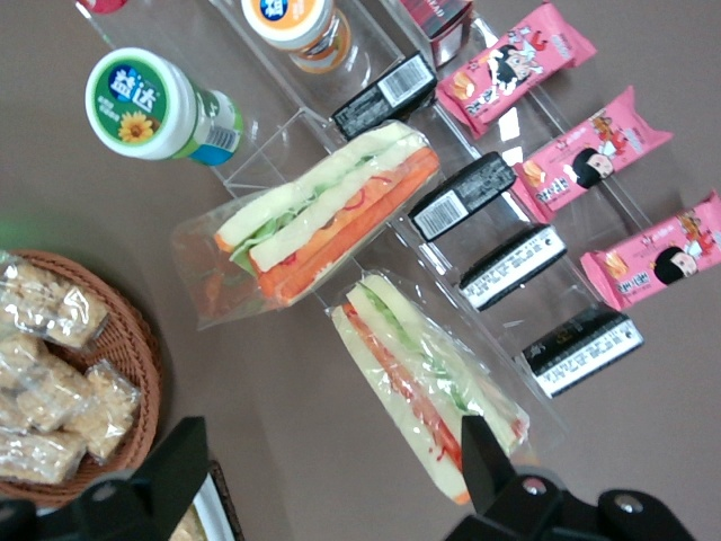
* **side offset from the fingertips to the sandwich seen at (429, 382) (centimeters):** 4.4 to the right
* **the sandwich seen at (429, 382) offset from fingertips along pointing direction (centimeters):** 7.5
